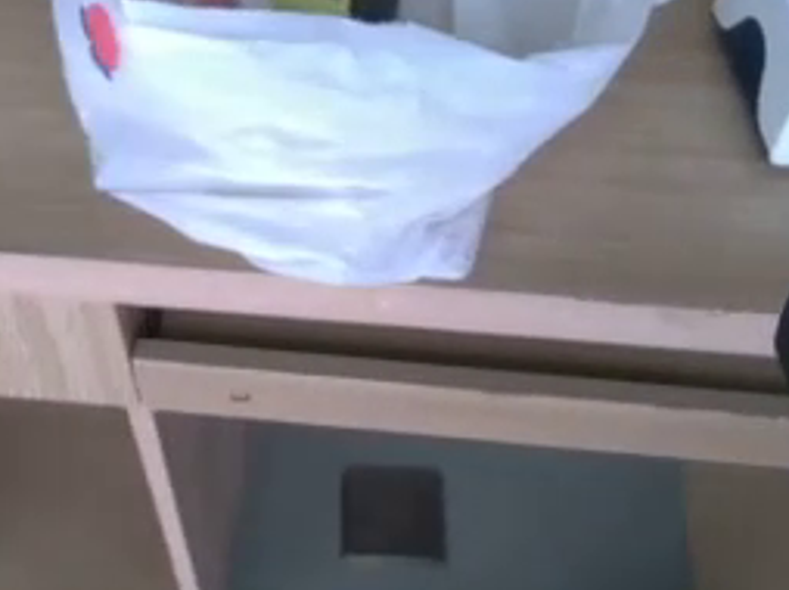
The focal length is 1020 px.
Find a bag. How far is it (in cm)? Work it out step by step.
Position in the image: (318, 104)
Opposite edges: (57, 38), (641, 38)
Apparent size = 641 - 57 = 584 px
Actual size: about 22.7 cm
Depth = focal length * actual size / apparent size = 1020 * 22.7 / 584 = 39.6 cm
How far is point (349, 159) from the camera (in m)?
0.375
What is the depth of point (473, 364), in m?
0.506
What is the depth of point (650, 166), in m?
0.449
